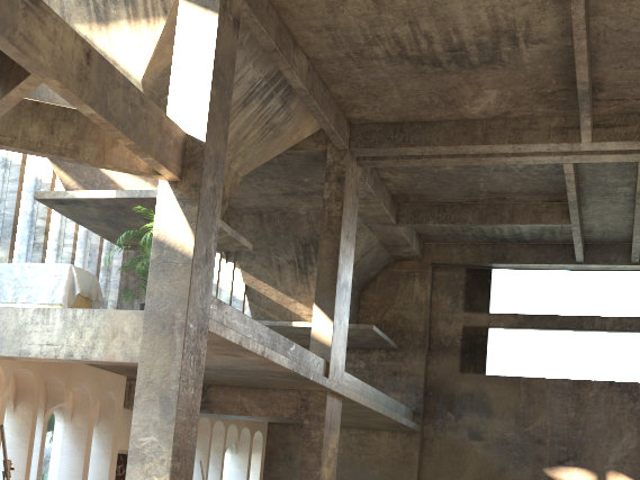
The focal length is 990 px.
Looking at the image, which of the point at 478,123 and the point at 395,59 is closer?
the point at 395,59

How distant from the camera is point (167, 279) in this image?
12.7 m

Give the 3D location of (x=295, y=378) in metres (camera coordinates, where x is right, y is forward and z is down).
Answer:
(-0.44, 17.55, 2.48)

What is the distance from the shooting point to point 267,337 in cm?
1607

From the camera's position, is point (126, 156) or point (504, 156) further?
point (504, 156)

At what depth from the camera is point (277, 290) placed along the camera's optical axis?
87.6 feet

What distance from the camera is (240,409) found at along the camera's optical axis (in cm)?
1961

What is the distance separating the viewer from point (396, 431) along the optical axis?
91.3 feet

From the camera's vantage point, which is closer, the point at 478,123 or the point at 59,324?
the point at 59,324

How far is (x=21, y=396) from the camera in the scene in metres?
16.7

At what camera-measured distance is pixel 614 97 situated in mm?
18423

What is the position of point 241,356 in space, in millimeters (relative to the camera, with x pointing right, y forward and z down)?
(-1236, 15389, 1835)

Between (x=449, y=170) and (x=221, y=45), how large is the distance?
406 inches

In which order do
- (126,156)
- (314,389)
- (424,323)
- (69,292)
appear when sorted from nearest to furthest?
1. (126,156)
2. (69,292)
3. (314,389)
4. (424,323)

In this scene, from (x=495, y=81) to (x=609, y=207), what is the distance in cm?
778

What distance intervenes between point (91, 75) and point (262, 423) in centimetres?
1822

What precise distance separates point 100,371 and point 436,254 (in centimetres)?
1283

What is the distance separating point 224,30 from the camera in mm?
13656

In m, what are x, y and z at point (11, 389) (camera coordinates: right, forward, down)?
(-5.30, 16.60, 2.56)

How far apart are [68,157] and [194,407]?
3.55 meters

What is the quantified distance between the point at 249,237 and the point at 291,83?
891cm

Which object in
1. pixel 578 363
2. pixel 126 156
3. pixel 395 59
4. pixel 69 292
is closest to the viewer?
pixel 126 156

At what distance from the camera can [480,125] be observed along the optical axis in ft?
65.1
